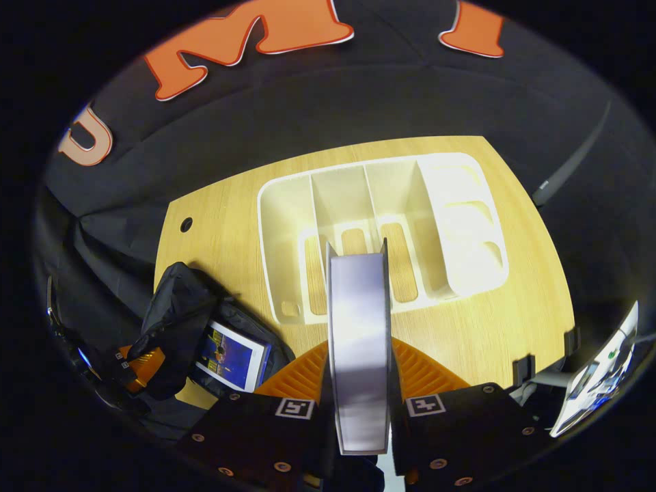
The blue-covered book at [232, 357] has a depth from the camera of 36.4 cm.
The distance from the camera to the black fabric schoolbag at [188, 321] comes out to 36.0 cm.
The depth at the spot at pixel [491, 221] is 24.1 cm.
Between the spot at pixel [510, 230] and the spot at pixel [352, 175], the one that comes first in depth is the spot at pixel [352, 175].
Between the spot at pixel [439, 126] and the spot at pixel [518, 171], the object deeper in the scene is the spot at pixel [518, 171].
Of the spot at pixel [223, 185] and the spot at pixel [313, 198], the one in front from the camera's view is the spot at pixel [313, 198].
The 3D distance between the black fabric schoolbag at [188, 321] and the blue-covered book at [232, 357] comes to 12.2 cm.
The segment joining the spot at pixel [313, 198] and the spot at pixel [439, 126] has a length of 44.0 cm.
